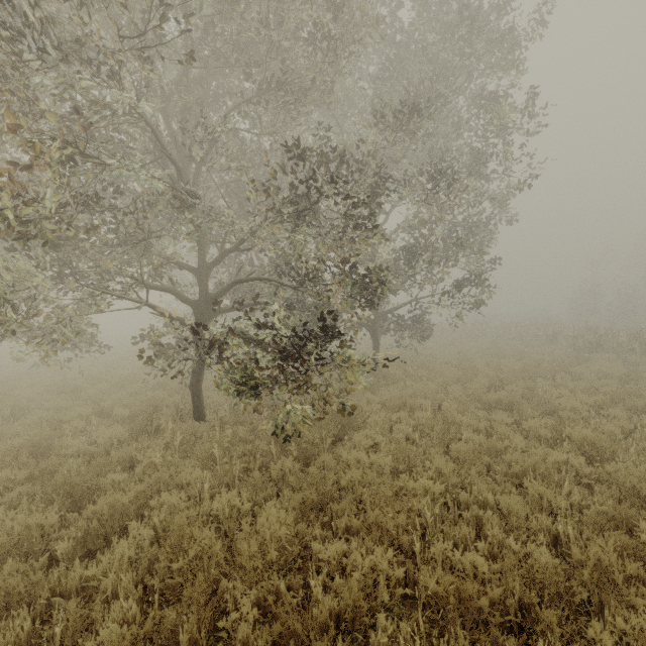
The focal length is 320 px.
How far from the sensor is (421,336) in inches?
608

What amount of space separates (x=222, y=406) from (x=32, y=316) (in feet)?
15.4

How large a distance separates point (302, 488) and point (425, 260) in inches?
304

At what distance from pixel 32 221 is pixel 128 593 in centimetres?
456

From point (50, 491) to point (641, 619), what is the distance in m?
7.17

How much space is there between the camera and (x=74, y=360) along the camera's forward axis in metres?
18.3

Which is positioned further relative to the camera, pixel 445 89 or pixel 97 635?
pixel 445 89

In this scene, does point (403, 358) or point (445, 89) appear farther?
point (403, 358)

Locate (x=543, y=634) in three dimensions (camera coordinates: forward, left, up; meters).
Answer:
(3.12, -2.13, -3.01)

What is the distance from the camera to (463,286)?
11789 mm

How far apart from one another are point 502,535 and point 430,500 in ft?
3.37

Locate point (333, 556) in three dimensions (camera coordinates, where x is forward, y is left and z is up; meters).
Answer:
(3.86, -0.13, -2.79)

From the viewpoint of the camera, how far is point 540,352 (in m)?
19.1

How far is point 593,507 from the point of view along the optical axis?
183 inches

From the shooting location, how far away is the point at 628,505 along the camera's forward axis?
14.0 feet

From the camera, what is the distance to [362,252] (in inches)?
276

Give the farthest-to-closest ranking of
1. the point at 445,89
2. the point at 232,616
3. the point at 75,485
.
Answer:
1. the point at 445,89
2. the point at 75,485
3. the point at 232,616

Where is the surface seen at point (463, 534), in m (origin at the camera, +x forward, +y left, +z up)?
(4.02, -1.75, -2.63)

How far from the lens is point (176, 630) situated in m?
3.01

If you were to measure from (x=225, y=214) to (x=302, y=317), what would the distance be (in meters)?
4.23

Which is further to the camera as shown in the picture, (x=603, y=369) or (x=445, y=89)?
(x=603, y=369)

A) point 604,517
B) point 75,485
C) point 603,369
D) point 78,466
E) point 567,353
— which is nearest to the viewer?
point 604,517

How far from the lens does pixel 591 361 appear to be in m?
15.0
